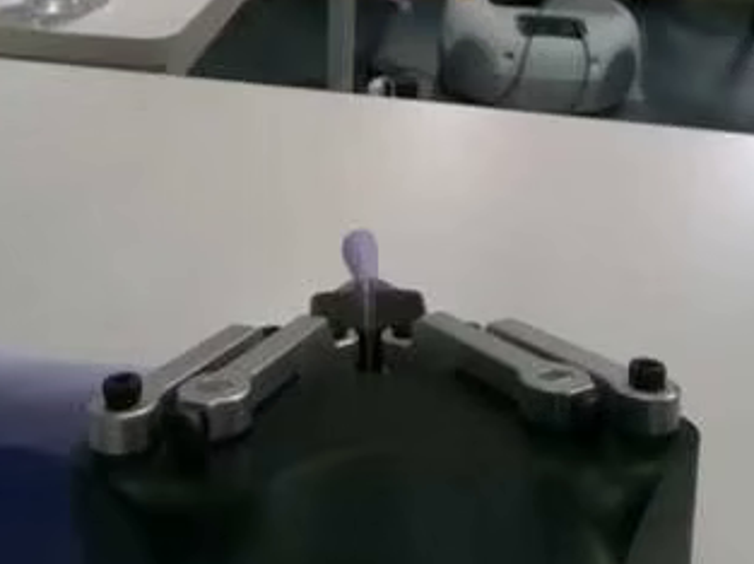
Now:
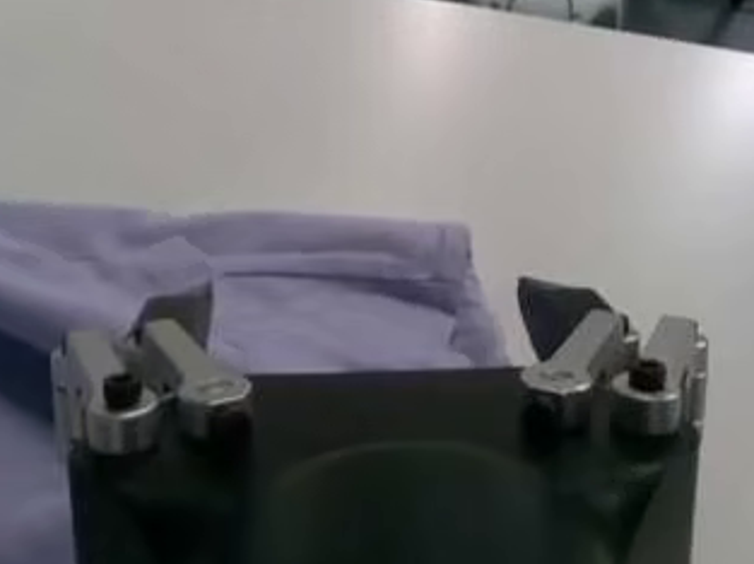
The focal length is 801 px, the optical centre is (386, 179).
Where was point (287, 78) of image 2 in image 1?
[268, 212]
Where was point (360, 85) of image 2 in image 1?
[344, 214]
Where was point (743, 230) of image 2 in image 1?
out of view
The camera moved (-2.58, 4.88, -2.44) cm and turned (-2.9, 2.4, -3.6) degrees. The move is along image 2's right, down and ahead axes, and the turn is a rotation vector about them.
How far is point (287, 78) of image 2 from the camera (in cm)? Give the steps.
Match in image 1: (268, 212)
Lens distortion: small
With the camera's turn undone = (268, 212) rotated by (2.9, -2.4, 3.6) degrees = (233, 163)
Parallax in y = 163 − 78 = 85 px
Pixels from centre = 163 − 179 = -16 px
Depth = (focal length × move down − pixels from centre × move ahead) / parallax = (801 × 4.88 − (-16) × (-2.44)) / 85 = (3908.88 − 39.04) / 85 = 3869.84 / 85 = 45.5 cm
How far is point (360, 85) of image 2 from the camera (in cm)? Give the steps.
Match in image 1: (344, 214)
Lens distortion: small
With the camera's turn undone = (344, 214) rotated by (2.9, -2.4, 3.6) degrees = (309, 170)
Parallax in y = 170 − 85 = 85 px
Pixels from centre = 170 − 179 = -9 px
Depth = (focal length × move down − pixels from centre × move ahead) / parallax = (801 × 4.88 − (-9) × (-2.44)) / 85 = (3908.88 − 21.96) / 85 = 3886.92 / 85 = 45.7 cm
